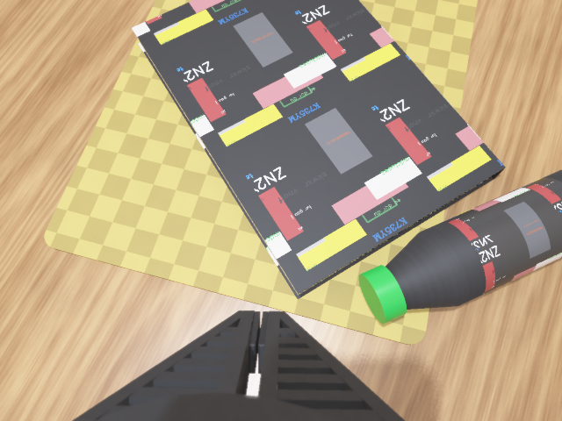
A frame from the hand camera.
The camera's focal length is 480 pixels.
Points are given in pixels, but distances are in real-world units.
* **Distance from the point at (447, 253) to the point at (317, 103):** 0.133 m
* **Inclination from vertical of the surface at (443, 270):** 67°
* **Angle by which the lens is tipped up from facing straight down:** 22°
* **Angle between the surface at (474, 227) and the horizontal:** 25°
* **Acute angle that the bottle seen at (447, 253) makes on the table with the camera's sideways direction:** 24°
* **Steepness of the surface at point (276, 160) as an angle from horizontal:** 0°
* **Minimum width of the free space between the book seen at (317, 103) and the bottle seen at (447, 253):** 0.008 m
